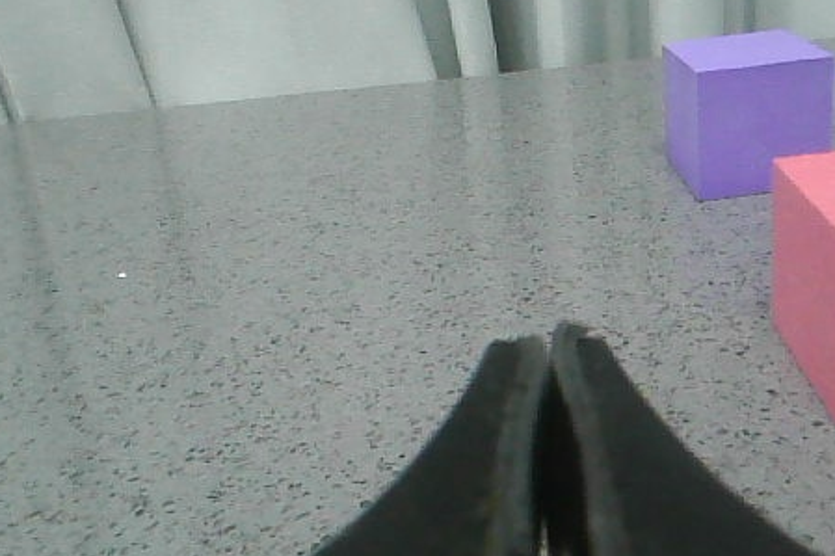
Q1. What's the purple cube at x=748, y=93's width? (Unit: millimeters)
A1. 78 mm wide.

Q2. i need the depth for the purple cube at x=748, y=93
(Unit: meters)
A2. Depth: 0.389 m.

